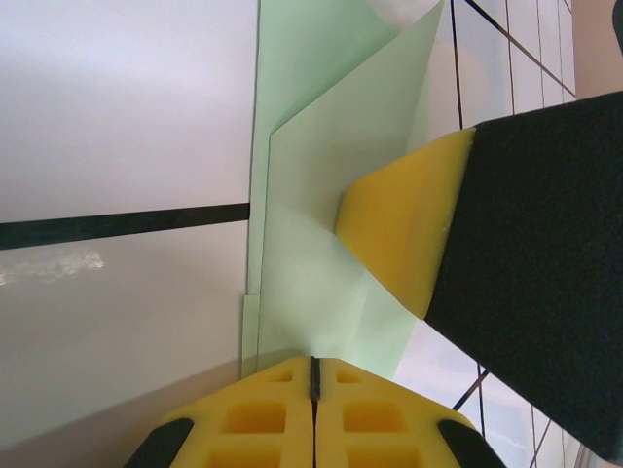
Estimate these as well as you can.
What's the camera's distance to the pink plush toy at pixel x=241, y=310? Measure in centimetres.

I'd need a view that shows the pink plush toy, and this one doesn't.

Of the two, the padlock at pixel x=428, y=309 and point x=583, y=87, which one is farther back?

I can't find the padlock in this picture.

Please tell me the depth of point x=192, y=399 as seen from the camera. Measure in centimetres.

7.9 cm

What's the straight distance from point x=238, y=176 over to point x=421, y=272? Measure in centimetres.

4.6 cm

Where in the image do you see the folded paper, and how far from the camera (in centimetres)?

x=321, y=195, 11.1 cm

